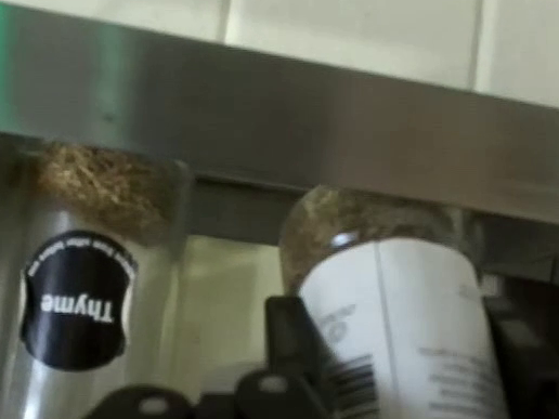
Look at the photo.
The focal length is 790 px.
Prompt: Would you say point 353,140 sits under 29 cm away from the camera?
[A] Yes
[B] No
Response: A

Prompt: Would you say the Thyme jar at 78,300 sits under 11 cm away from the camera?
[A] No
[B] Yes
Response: A

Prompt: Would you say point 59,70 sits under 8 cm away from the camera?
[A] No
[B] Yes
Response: A

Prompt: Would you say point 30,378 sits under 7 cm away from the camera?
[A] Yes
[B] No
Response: B

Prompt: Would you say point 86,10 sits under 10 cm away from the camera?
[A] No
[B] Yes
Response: A

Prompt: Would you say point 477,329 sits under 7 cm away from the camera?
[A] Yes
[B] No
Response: B

